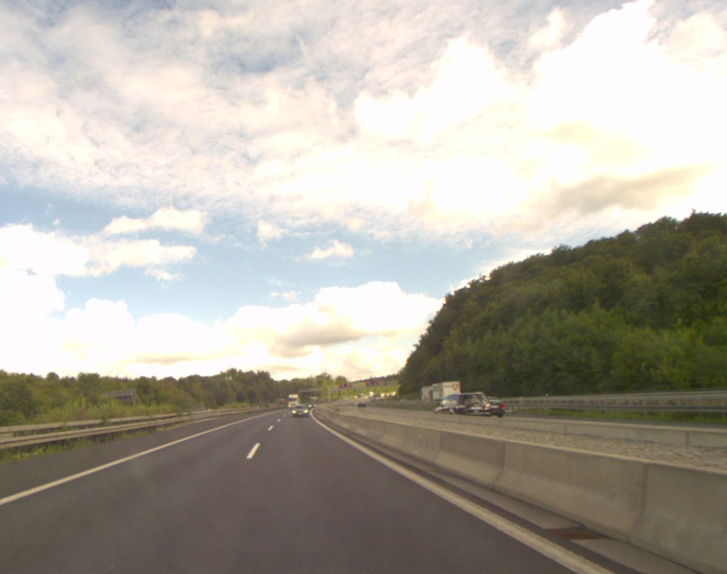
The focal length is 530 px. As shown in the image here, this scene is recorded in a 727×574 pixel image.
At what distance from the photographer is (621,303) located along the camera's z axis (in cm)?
8660

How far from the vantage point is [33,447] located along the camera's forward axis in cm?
1815

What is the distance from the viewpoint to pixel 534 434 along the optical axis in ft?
44.2

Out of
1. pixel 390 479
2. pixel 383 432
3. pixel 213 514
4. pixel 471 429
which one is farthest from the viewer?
pixel 383 432

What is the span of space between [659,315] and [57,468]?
294ft

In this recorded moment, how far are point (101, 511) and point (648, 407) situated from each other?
30.0 metres

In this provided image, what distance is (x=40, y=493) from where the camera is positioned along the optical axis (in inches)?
356

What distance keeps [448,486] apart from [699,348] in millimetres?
66642

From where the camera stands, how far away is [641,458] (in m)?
8.61

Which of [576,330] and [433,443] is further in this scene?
[576,330]

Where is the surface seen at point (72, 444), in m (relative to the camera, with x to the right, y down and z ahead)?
(-12.40, 6.45, 19.77)

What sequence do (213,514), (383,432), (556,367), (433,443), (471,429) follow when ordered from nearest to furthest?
(213,514) < (433,443) < (471,429) < (383,432) < (556,367)

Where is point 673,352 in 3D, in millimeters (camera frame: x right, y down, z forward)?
(35528, 8703, 70329)

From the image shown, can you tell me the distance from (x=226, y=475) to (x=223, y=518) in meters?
4.81

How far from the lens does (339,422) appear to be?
3582 centimetres

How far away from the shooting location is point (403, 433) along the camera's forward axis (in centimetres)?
1619

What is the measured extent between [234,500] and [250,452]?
30.2ft

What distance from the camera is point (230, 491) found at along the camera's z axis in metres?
9.45

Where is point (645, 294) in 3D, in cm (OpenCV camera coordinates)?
(3913, 248, 8703)

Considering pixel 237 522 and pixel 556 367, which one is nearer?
pixel 237 522

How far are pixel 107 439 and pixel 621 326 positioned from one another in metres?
78.2

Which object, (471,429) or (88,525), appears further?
(471,429)

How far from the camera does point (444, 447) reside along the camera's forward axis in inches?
480
